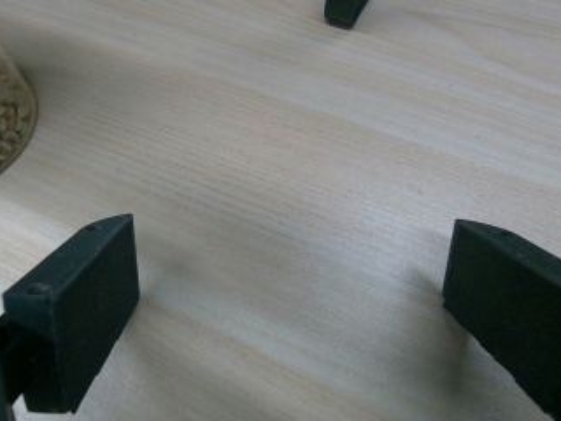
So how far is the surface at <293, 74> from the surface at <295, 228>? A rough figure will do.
approx. 6cm
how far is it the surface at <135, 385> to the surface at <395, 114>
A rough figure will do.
approx. 12cm
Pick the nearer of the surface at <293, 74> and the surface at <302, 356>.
the surface at <302, 356>
